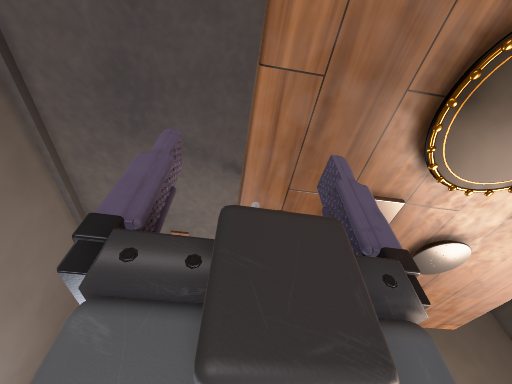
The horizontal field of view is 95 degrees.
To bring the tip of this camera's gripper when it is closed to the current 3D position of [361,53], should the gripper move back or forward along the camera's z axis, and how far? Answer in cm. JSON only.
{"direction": "forward", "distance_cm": 14.2}

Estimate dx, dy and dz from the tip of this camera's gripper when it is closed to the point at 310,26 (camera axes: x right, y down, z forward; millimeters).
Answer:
(66, -177, 124)

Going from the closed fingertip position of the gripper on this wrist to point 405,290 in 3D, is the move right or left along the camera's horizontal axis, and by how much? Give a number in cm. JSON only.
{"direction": "right", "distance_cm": 4.7}

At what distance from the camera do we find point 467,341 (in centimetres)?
230.9

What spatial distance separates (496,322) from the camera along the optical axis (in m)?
2.511

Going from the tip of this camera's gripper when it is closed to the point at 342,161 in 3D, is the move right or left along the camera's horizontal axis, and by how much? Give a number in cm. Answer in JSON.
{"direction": "right", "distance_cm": 5.5}

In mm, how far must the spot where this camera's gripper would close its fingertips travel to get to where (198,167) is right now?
1256

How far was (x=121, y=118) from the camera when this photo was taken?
46.09 inches

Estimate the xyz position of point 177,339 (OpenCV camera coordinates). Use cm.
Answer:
(-1.7, 3.2, 5.2)

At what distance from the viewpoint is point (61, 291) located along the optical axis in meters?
1.545

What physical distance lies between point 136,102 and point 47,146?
56.5cm

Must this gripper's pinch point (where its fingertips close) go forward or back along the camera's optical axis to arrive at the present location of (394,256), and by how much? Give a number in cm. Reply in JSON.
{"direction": "back", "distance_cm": 6.4}

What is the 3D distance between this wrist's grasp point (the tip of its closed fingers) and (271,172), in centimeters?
26.7

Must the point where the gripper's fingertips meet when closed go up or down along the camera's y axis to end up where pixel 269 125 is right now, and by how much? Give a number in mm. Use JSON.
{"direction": "up", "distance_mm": 82}

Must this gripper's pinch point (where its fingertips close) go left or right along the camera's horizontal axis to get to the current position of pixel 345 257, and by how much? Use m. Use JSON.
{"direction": "right", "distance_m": 0.020}

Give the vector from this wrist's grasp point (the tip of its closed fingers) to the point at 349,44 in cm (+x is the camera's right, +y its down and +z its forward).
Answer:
(11.7, -16.3, 13.6)

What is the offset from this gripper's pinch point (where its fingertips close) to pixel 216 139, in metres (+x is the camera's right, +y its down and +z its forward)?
(-0.208, -0.257, 1.087)

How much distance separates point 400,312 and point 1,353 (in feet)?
6.110

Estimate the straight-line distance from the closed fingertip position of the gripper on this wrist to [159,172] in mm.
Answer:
66

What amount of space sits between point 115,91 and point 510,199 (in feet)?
4.568
